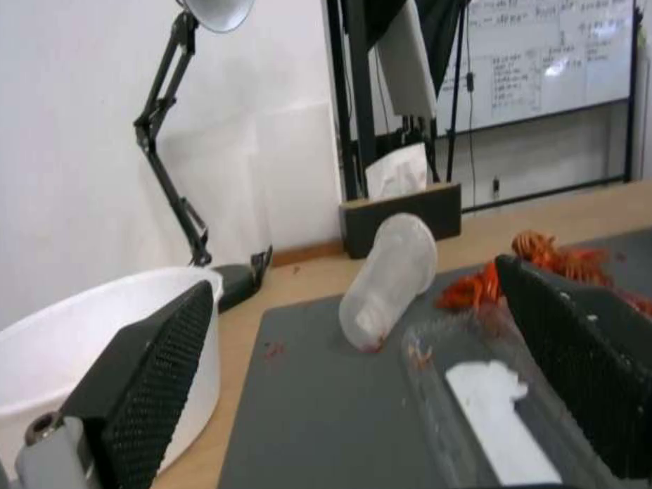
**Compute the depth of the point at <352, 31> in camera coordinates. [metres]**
It's about 0.847 m away.

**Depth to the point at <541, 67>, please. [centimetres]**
Its depth is about 253.5 cm.

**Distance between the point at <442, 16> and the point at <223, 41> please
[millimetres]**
Roughly 988 mm.

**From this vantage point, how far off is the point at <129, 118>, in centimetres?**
71.2 cm from the camera.

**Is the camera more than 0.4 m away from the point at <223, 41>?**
yep

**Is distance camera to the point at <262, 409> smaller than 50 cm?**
yep

